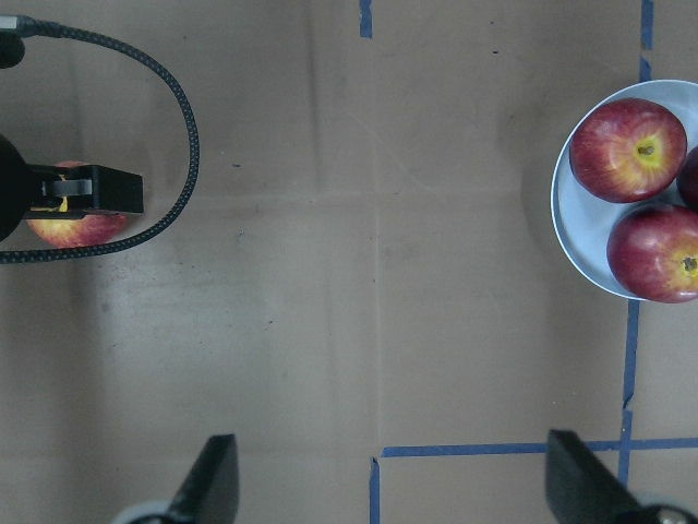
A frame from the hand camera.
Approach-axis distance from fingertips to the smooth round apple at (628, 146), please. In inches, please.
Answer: roughly 8.7 in
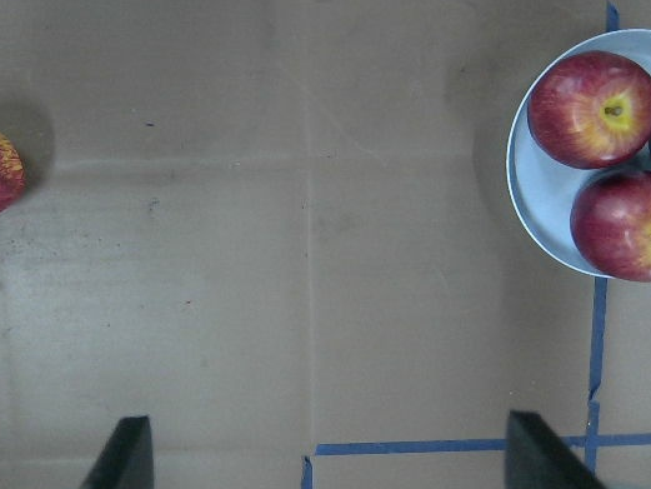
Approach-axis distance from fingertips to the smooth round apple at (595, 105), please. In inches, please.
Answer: roughly 8.8 in
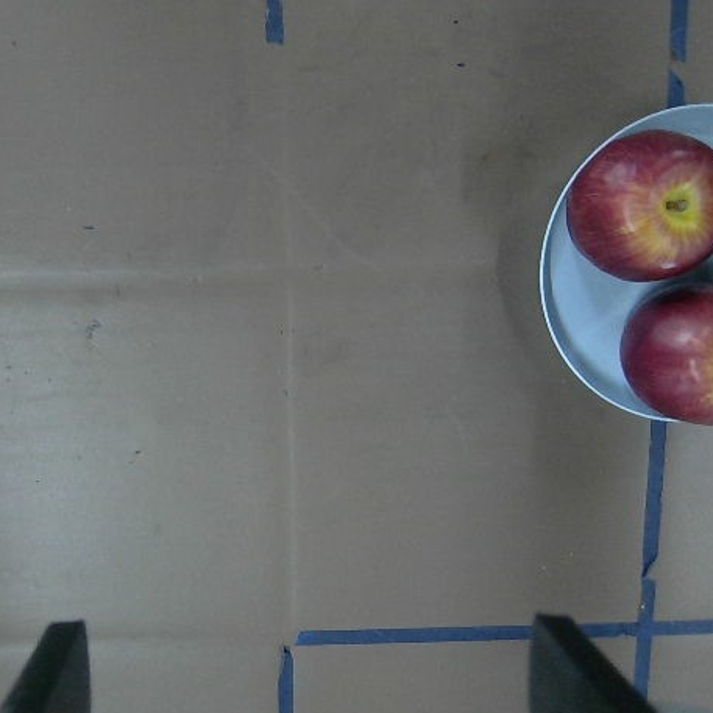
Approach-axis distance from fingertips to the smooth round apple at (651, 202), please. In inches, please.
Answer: roughly 8.6 in
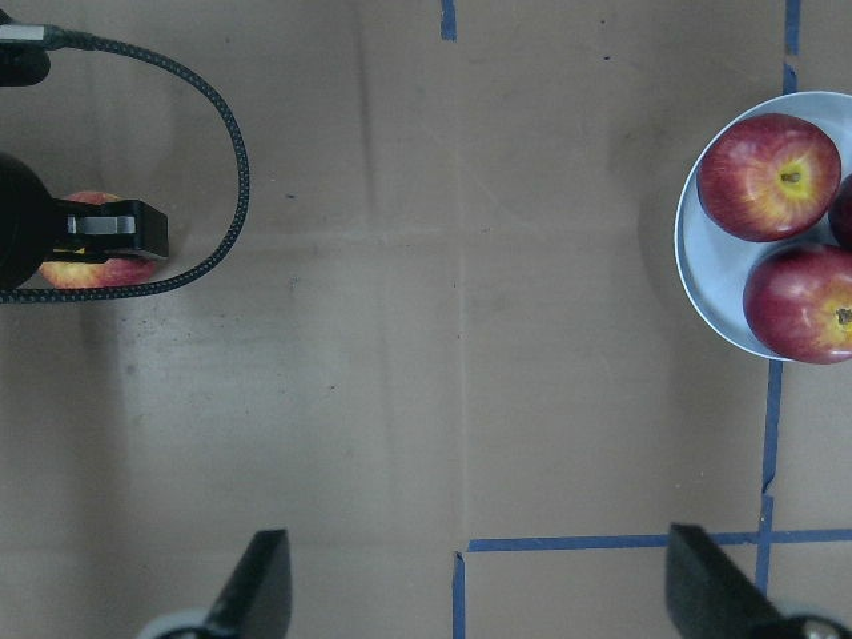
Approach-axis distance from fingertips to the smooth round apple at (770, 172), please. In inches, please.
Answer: roughly 8.7 in
